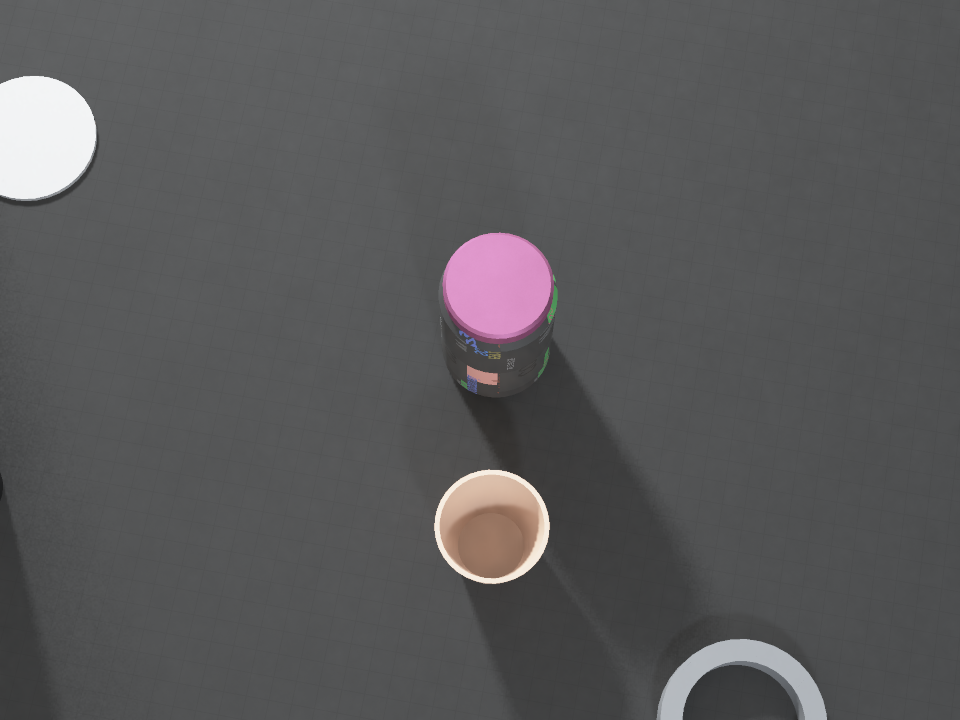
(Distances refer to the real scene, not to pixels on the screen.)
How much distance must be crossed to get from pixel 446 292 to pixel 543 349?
0.091m

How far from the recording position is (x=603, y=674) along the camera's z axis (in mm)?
1095

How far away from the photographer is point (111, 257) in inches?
46.07

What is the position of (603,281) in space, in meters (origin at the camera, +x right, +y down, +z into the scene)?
(0.084, -0.053, 1.166)

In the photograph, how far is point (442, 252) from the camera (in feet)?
3.844

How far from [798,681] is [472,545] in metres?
0.222

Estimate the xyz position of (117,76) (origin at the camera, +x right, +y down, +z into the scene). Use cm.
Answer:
(-25.4, -19.8, 120.6)

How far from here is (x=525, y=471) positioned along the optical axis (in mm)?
1131

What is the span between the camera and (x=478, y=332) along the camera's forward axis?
1016 mm

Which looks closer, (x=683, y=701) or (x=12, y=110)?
(x=683, y=701)

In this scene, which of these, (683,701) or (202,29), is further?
(202,29)

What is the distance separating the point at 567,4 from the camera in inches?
48.12

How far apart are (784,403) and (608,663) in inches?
8.22

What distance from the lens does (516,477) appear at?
1.053 m

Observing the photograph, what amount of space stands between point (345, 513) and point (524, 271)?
0.214m

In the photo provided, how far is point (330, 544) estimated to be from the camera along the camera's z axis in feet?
3.666
